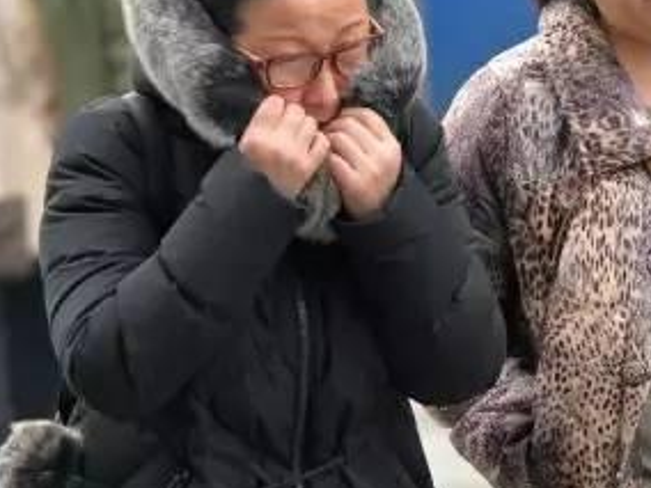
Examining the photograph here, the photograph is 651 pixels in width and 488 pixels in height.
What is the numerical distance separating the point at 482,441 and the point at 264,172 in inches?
39.0

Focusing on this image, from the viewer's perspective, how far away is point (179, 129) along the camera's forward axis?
7.16 m

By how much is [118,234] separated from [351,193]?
0.35 m

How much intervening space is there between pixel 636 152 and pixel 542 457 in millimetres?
385

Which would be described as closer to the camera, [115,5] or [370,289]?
[370,289]

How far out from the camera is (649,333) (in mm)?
7447

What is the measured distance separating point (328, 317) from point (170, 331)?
366 mm

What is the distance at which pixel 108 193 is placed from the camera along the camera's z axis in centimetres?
709

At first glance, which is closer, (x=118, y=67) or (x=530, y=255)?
(x=530, y=255)

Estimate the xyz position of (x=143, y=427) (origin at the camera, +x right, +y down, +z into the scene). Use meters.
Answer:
(-0.19, 0.20, 7.01)

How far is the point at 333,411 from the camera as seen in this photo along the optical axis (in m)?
6.98

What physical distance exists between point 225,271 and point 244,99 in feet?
0.82

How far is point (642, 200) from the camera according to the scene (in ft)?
24.7

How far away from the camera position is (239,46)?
22.8 ft

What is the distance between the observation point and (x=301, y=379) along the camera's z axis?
22.8ft

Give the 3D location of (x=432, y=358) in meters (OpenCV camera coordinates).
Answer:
(0.11, 0.12, 6.94)

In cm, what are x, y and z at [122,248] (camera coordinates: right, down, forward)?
(-22, 0, 704)

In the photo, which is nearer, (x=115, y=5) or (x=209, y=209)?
(x=209, y=209)

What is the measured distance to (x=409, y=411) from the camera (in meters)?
7.20

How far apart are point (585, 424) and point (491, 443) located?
21 cm

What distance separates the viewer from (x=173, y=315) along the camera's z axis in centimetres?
670
